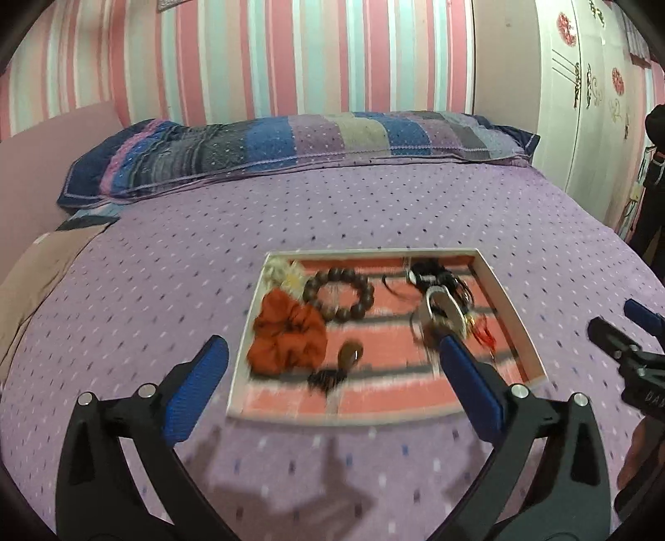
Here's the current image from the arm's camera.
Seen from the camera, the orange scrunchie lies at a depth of 267 millimetres.
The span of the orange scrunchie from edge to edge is 83 millimetres.
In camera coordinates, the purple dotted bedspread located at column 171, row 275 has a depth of 404 millimetres.
